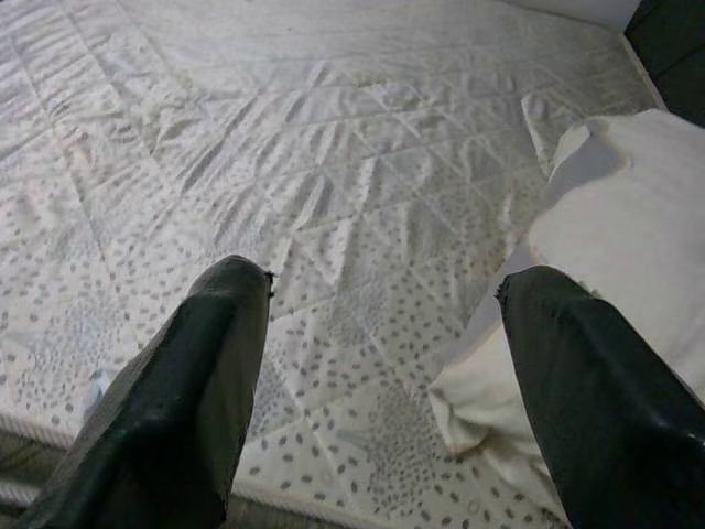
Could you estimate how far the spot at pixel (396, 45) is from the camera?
Around 0.889 meters.
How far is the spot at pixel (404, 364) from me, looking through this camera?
That's 0.439 meters.
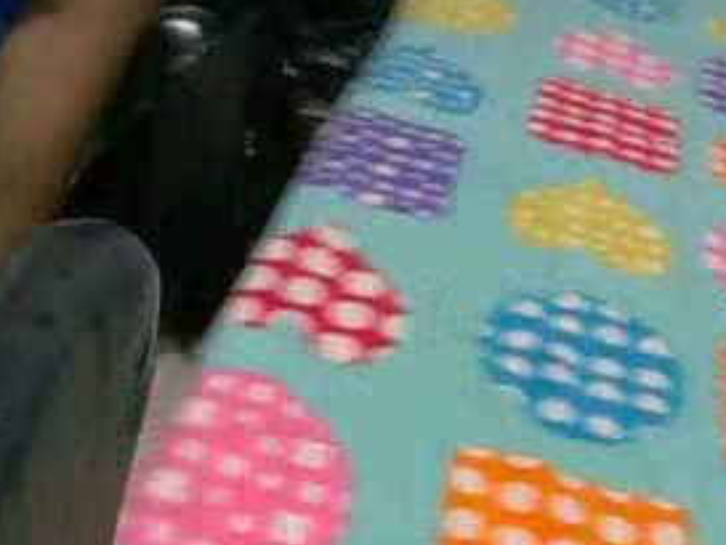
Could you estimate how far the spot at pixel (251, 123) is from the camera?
Around 0.988 meters.
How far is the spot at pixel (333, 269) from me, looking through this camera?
That's 0.640 meters.
